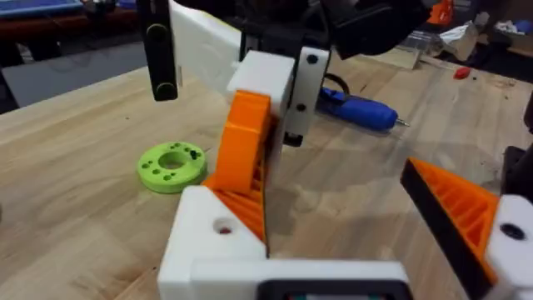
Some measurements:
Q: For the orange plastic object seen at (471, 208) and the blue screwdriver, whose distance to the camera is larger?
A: the blue screwdriver
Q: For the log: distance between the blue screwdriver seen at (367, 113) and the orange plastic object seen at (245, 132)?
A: 16.7in
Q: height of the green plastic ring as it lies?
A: 0.8in
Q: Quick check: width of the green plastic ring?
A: 3.5in
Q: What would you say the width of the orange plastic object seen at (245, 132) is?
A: 0.8in
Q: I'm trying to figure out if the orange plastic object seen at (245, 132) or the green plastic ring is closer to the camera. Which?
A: the orange plastic object
